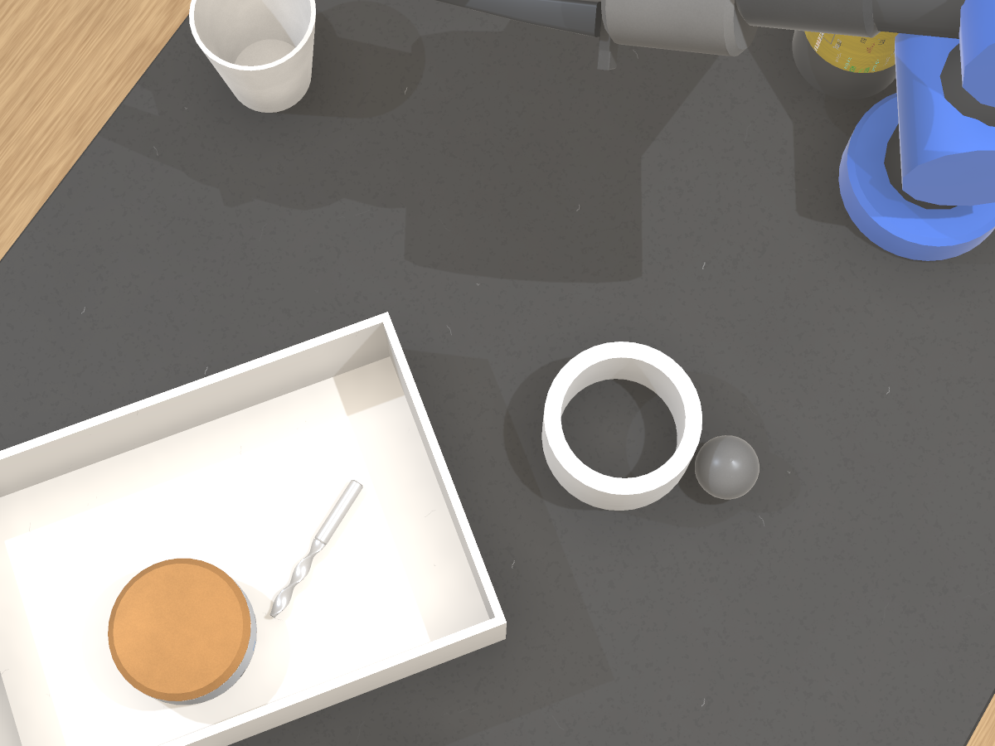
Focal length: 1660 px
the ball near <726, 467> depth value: 39.9 inches
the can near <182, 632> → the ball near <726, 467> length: 13.4 inches
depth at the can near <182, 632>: 38.8 inches
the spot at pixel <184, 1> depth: 80.6 inches
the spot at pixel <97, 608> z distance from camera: 40.3 inches
